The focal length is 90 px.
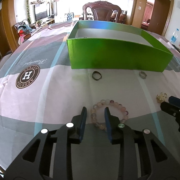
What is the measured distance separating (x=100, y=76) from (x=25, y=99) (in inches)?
6.67

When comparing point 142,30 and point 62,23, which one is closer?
point 142,30

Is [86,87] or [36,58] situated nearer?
[86,87]

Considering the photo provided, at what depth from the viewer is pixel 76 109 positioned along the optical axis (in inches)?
5.26

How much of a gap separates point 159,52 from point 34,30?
132.25 inches

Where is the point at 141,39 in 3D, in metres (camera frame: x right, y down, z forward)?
(0.218, -0.214, 0.267)

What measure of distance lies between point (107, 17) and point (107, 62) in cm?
96.1

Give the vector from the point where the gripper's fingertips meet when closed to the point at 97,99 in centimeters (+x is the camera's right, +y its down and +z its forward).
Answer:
(0.5, -1.5, 1.4)

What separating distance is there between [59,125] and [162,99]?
208mm

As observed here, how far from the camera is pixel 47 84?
0.527ft

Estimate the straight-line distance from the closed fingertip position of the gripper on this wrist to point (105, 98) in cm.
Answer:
2.9

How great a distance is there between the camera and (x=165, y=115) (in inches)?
4.73

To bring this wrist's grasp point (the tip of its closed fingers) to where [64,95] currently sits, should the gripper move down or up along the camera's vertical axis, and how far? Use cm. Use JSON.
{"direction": "up", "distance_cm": 2.2}

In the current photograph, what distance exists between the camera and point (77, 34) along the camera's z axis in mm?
266

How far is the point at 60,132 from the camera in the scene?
6.7 centimetres

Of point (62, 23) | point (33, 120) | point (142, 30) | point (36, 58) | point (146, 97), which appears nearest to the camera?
point (33, 120)

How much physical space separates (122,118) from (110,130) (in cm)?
6.1

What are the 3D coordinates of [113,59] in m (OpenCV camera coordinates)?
(0.048, -0.063, 0.165)

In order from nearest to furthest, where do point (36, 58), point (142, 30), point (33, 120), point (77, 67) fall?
point (33, 120)
point (77, 67)
point (36, 58)
point (142, 30)

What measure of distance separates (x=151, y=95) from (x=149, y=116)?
0.050 metres

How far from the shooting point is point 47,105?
13.5cm

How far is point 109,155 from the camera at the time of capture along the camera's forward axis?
0.093 m

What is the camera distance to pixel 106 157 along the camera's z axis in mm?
91

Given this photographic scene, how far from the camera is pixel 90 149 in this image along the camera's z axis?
0.323ft

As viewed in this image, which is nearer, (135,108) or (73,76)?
(135,108)

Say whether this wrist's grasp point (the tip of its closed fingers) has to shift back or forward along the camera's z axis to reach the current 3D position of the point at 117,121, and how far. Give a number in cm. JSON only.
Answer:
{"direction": "back", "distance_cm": 4.7}

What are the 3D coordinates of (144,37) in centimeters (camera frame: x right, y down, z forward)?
(22.3, -22.0, 25.2)
